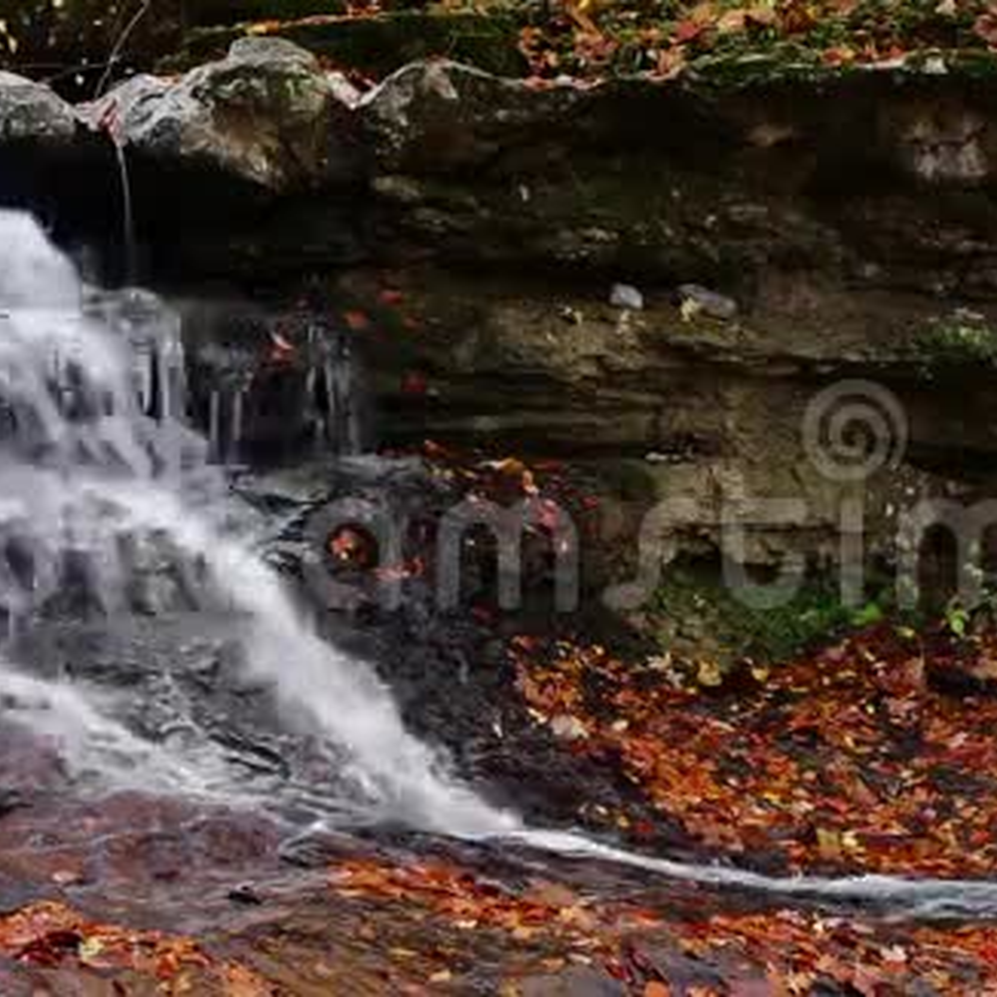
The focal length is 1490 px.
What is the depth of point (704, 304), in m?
9.609
